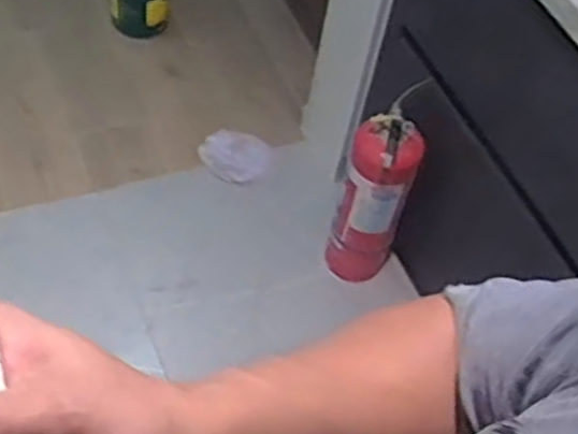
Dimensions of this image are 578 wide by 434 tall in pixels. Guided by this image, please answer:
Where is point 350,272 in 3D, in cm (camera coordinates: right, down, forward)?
(14.4, 13.2, 198.8)

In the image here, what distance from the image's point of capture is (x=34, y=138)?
2431mm

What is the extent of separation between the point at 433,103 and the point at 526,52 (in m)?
0.268

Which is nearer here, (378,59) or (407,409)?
(407,409)

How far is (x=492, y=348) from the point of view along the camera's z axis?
0.419 meters

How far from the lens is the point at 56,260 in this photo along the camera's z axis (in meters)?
1.936

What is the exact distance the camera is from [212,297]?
76.94 inches

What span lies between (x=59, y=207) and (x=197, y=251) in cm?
35.2

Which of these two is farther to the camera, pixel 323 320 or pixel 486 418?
pixel 323 320

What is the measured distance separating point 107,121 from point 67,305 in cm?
64.8

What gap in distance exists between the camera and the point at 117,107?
2.344 meters

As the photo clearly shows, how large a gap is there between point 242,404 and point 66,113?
216.3 cm

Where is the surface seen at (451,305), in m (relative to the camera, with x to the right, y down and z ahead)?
(0.089, 0.049, 0.465)

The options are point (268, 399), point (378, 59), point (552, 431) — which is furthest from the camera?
point (378, 59)

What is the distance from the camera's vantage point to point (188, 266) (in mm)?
1979

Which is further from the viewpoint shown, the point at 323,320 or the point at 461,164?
the point at 323,320

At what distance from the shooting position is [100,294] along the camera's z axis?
1920 millimetres

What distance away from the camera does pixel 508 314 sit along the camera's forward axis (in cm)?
43.5

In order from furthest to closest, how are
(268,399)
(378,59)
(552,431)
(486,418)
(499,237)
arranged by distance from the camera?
(378,59) > (499,237) > (486,418) > (268,399) > (552,431)

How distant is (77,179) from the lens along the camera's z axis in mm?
2248

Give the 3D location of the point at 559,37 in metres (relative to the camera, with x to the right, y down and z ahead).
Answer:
(0.391, -0.259, 1.289)

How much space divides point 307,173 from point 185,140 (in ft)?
1.100

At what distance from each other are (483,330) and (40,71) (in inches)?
84.39
